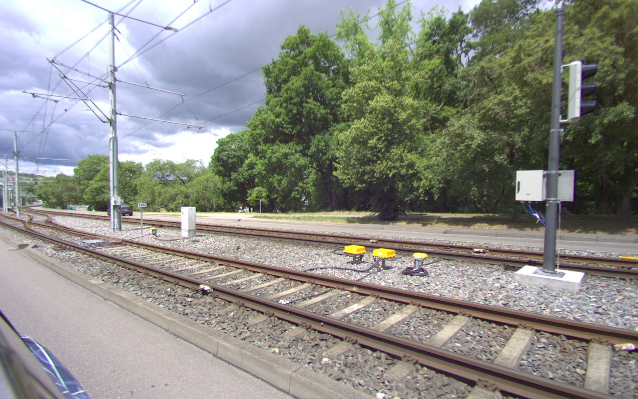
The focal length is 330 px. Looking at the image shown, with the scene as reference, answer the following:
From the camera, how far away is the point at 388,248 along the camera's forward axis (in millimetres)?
8595

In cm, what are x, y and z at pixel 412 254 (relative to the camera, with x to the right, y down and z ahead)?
(243, 134, 818)

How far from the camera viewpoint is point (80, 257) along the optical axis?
29.8 feet

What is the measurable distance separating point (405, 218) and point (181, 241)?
44.3 ft

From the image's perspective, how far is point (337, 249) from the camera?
31.0ft

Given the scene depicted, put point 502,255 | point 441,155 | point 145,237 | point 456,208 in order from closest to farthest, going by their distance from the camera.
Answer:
1. point 502,255
2. point 145,237
3. point 441,155
4. point 456,208

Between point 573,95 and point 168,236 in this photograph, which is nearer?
point 573,95

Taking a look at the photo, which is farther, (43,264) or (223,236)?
(223,236)

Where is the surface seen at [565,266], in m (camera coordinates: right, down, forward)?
(4.62, 1.21, 6.10)

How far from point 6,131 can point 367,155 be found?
48425 mm

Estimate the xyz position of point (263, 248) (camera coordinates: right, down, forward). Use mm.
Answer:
(-1529, 1472, 9961)

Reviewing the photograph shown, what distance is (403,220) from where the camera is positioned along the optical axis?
19.3 meters

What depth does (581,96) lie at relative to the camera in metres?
4.98

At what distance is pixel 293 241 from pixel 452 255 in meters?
5.36

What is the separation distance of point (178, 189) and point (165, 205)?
3.44 meters

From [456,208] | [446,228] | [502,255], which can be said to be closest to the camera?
[502,255]

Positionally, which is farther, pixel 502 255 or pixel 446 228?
pixel 446 228

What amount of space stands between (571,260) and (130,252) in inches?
461

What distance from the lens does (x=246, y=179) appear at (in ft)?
208

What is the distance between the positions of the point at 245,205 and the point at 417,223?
2518 inches

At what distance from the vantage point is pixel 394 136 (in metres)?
17.9

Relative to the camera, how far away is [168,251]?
31.2ft

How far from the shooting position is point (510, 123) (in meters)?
13.7
